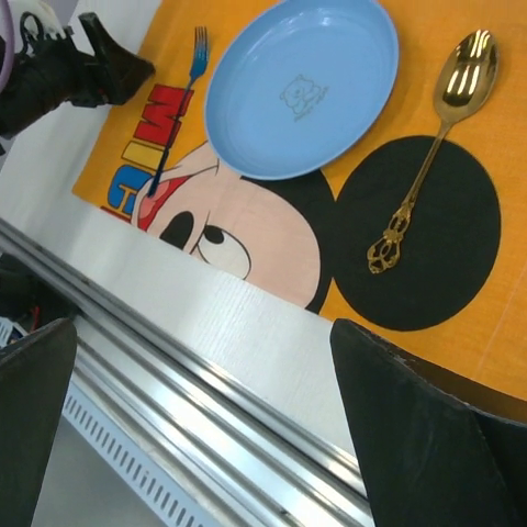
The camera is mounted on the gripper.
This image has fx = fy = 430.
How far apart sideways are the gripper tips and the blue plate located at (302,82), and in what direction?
That's 3.8 inches to the right.
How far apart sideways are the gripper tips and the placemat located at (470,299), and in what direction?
That's 7.7 inches to the right.
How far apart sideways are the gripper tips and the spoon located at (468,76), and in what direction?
That's 8.0 inches to the right.
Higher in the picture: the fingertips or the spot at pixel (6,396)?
The fingertips are higher in the picture.
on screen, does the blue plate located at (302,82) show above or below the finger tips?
The blue plate located at (302,82) appears above the finger tips in the photo.
